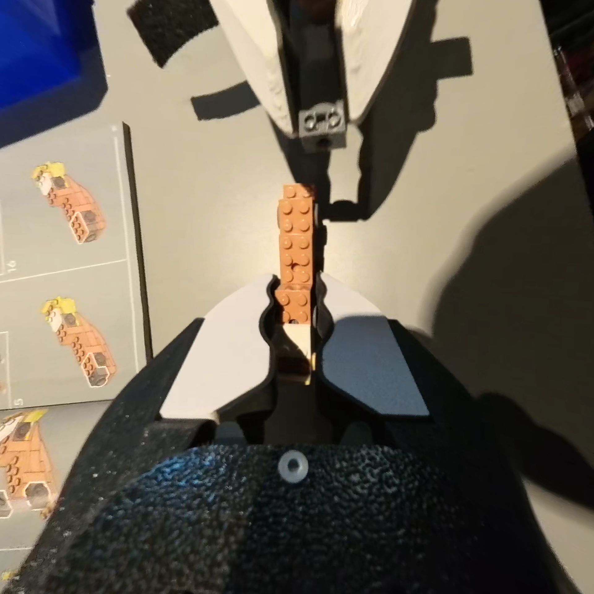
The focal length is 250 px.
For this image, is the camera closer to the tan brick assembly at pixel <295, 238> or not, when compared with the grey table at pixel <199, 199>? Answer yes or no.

Yes.

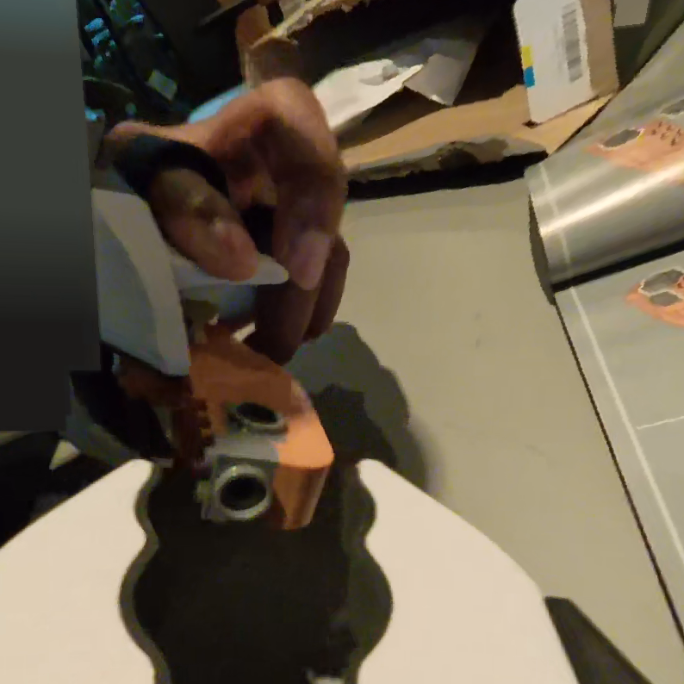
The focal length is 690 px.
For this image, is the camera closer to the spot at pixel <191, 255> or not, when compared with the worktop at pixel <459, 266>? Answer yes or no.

Yes.

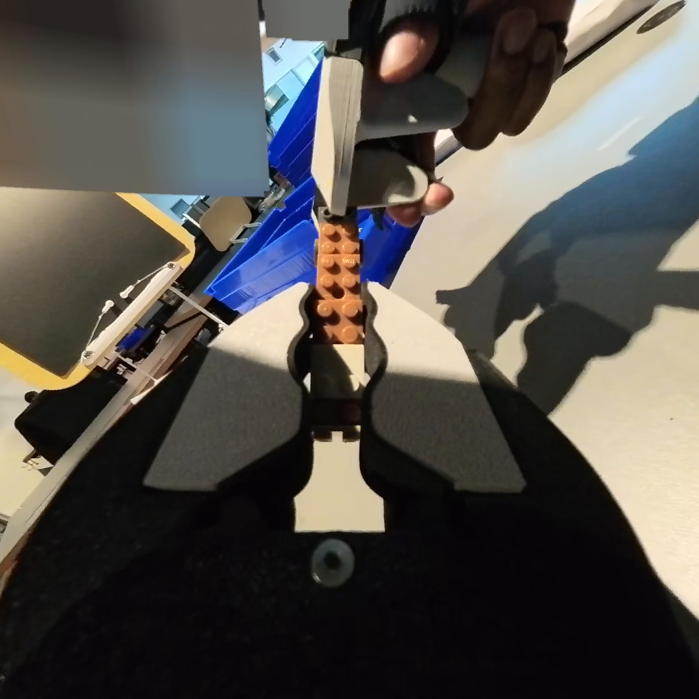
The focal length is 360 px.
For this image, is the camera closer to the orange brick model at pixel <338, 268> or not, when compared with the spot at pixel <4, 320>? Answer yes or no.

Yes.

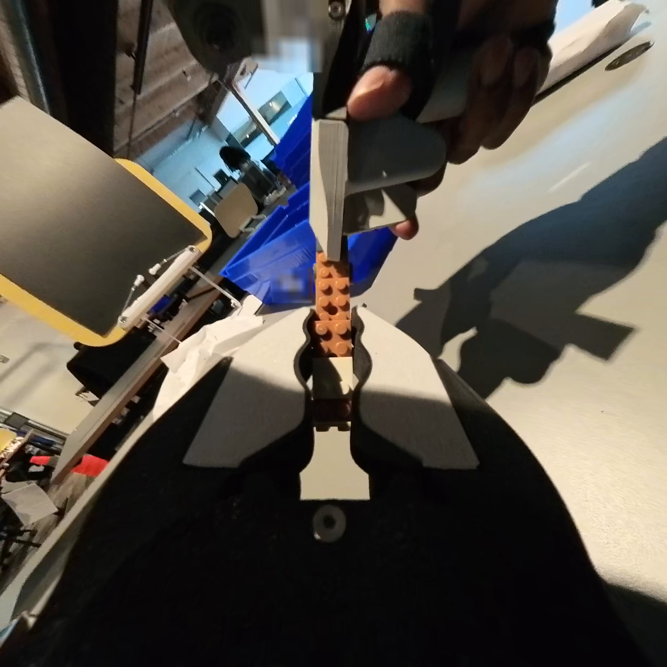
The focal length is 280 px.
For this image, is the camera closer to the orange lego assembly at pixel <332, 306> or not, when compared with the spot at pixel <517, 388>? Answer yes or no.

Yes.

